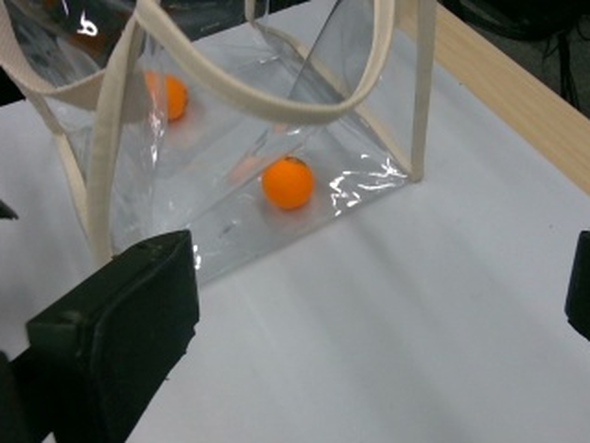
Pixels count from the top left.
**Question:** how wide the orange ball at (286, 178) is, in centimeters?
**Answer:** 3.9 cm

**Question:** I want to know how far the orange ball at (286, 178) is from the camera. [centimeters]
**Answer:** 30.1 cm

